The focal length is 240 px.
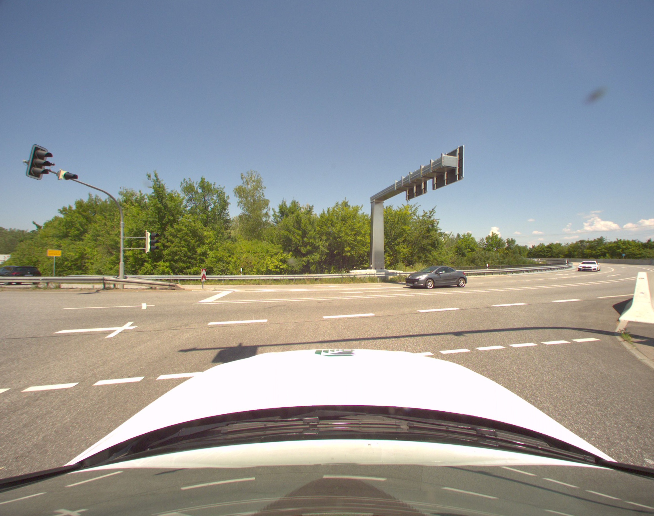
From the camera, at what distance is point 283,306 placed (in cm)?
847

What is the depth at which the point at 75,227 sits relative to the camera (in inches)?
1144

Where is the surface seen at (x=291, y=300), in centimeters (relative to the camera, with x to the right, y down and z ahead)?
(-164, 177, 998)

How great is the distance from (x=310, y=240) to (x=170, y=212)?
47.4ft

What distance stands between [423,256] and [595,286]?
51.0 feet

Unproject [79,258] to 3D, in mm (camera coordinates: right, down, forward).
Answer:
(-26306, 158, 25519)

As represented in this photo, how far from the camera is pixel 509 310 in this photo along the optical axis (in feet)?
24.2

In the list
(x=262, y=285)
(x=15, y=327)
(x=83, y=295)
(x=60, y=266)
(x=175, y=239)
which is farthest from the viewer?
(x=60, y=266)

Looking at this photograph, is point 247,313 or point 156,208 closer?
point 247,313

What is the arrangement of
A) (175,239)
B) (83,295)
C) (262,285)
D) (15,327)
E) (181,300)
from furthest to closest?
(175,239) → (262,285) → (83,295) → (181,300) → (15,327)

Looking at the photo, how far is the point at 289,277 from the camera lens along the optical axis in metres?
20.1

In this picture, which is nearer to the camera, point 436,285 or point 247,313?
point 247,313

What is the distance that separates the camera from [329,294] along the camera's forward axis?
12.0 m

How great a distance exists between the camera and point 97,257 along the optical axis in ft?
85.2

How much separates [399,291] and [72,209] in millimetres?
40311

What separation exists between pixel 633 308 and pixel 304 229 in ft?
62.7

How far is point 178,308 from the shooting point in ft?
27.0

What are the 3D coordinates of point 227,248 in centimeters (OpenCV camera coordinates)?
(-1039, -83, 2449)

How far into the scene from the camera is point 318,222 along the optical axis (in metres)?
23.7

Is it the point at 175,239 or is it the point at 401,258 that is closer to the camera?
the point at 175,239

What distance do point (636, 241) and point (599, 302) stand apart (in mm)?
108833

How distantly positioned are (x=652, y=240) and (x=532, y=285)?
9207 cm

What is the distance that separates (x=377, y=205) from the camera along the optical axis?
23.5 meters
